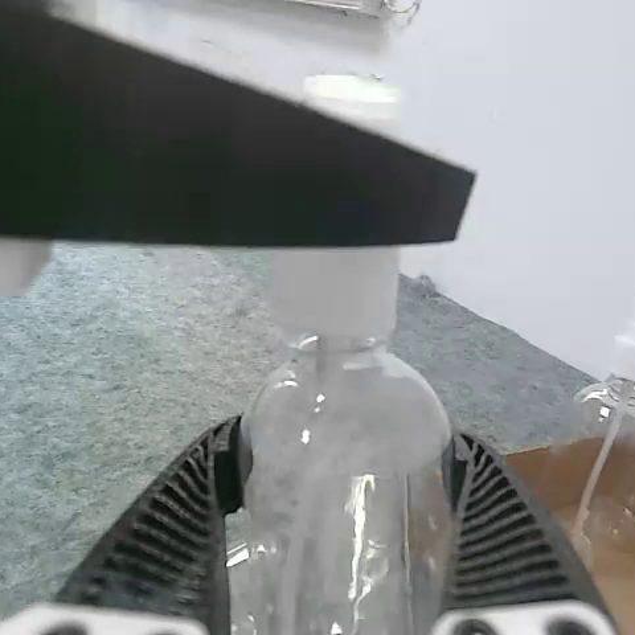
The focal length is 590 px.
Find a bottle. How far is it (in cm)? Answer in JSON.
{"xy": [345, 430], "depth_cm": 10.8}
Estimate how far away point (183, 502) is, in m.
0.101
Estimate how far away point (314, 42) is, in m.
0.757
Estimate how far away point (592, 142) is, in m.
0.519
